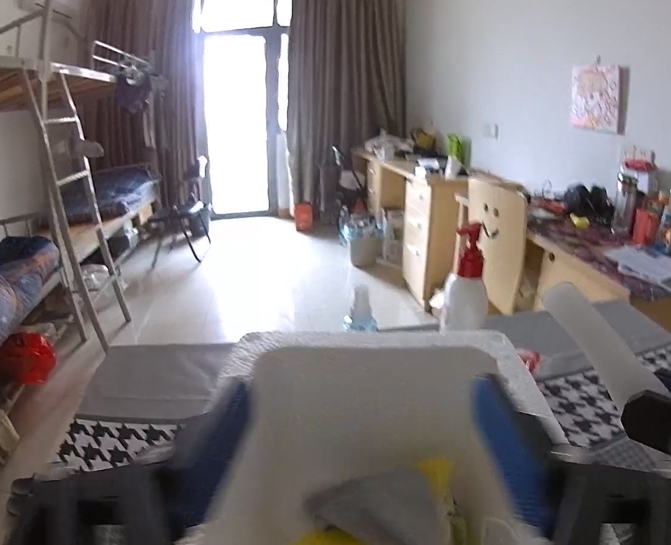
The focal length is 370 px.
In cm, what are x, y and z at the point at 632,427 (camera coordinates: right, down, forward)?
(9.7, 5.1, 8.6)

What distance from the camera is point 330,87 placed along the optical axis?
3293mm

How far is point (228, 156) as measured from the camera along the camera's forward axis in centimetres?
353.7

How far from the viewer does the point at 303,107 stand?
3.332 m

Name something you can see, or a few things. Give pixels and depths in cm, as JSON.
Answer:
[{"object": "roll", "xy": [596, 344], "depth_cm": 11.2}, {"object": "grey cloth", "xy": [380, 506], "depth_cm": 18.9}]

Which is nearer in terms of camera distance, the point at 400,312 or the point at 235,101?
the point at 400,312

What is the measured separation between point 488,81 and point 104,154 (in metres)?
3.474

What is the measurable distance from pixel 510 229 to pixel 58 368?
209.1 centimetres

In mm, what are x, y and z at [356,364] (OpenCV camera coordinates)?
(12, 53, 212)

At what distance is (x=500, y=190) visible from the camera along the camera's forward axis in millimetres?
1091

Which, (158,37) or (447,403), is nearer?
(447,403)

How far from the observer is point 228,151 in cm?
352.3

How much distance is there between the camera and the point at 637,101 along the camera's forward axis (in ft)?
3.121

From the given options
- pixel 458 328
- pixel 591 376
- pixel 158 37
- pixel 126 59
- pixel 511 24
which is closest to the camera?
pixel 458 328

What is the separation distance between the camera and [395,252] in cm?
259.1

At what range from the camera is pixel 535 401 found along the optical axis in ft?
0.534

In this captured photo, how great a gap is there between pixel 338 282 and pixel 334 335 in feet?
7.134

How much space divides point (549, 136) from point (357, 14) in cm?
254.4
